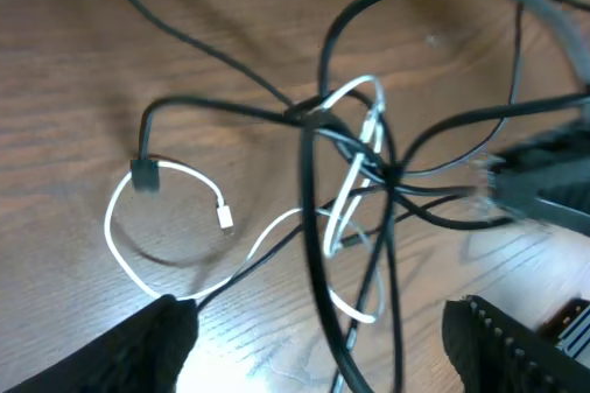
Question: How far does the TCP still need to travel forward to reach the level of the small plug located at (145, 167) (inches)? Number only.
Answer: 7.4

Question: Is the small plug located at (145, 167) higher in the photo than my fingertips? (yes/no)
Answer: yes

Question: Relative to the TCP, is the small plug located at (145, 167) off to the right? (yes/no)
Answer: no

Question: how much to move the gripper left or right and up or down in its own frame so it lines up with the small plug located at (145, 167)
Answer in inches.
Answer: left 5.2, down 1.6

